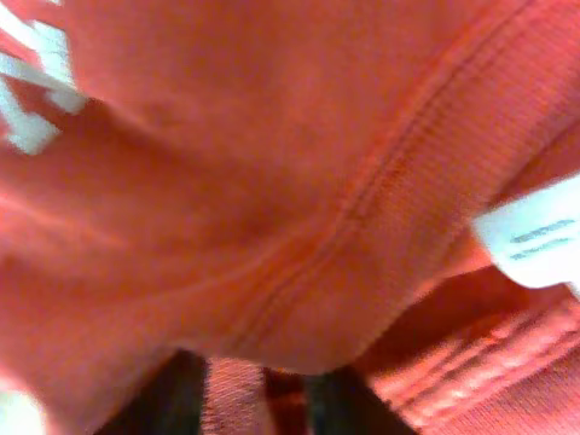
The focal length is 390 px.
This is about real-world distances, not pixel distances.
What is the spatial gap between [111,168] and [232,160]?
29 mm

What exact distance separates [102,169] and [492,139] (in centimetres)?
8.1

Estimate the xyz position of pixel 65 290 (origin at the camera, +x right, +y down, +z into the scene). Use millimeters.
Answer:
(-57, 19, 95)

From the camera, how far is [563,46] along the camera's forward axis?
67mm

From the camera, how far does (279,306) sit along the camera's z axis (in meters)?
0.082

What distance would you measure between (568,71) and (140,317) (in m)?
0.096

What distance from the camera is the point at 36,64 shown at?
0.081m

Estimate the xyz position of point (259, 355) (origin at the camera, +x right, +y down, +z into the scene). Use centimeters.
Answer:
(-0.7, 2.9, 8.3)

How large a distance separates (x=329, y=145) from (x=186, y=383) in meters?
0.056

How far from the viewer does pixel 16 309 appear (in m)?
0.096

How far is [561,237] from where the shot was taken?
2.90 inches

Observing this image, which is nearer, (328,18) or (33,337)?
(328,18)

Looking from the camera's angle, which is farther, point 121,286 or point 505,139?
point 121,286

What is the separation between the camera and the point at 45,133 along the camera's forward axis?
0.088 m

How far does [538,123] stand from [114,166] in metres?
0.085

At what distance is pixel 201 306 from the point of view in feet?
0.283

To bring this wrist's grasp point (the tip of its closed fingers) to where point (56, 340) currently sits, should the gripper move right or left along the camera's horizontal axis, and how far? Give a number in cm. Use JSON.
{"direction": "left", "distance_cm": 5.0}

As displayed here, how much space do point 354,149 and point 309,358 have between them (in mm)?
44

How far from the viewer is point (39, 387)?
0.093m

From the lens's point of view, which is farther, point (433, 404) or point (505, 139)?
point (433, 404)

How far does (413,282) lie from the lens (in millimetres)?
80

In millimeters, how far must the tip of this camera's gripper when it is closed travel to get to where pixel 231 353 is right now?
13

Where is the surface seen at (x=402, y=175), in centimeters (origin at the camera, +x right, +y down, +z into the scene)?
(2.1, -0.8, 7.7)

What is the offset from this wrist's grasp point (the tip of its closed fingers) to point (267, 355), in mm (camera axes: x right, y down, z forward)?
(4, -5, -12)
